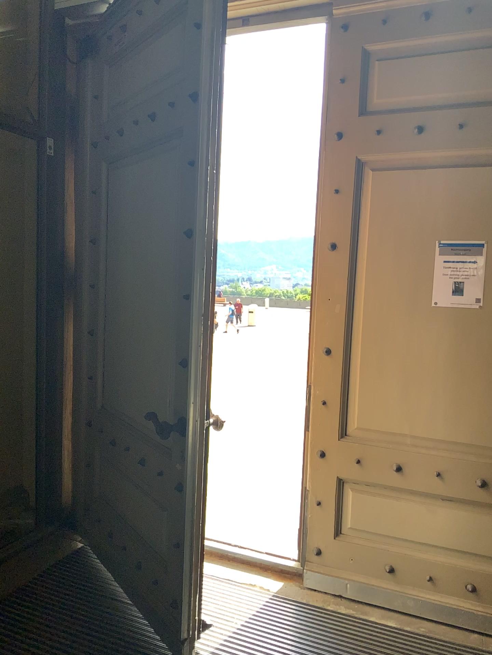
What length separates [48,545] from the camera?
3.07 metres

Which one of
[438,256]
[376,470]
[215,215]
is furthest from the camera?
[376,470]

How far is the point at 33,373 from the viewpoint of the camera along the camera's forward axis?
329 centimetres

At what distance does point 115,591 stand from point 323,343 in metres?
1.59

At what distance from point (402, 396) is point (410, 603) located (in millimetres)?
986

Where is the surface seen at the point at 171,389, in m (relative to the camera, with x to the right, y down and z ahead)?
(-0.31, 0.29, 2.33)

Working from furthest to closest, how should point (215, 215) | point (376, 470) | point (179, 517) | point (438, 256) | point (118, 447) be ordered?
point (118, 447), point (376, 470), point (438, 256), point (179, 517), point (215, 215)

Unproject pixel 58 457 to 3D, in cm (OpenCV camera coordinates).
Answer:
(-111, 82, 326)

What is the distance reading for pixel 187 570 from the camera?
2.30m

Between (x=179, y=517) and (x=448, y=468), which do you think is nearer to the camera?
(x=179, y=517)

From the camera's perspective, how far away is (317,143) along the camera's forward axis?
2670 millimetres

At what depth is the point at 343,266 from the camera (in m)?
2.67

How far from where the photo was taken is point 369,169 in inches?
102

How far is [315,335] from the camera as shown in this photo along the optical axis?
8.91ft

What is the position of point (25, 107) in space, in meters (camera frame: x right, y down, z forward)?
(-1.25, -1.21, 3.12)

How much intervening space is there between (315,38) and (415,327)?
146 centimetres

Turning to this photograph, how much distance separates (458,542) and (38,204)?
9.31ft

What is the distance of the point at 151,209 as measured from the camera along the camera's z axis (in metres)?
2.49

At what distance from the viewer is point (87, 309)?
316cm

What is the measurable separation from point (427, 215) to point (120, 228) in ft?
4.94

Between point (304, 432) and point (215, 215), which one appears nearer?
point (215, 215)

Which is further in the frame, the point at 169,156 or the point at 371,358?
the point at 371,358

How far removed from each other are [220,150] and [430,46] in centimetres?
115
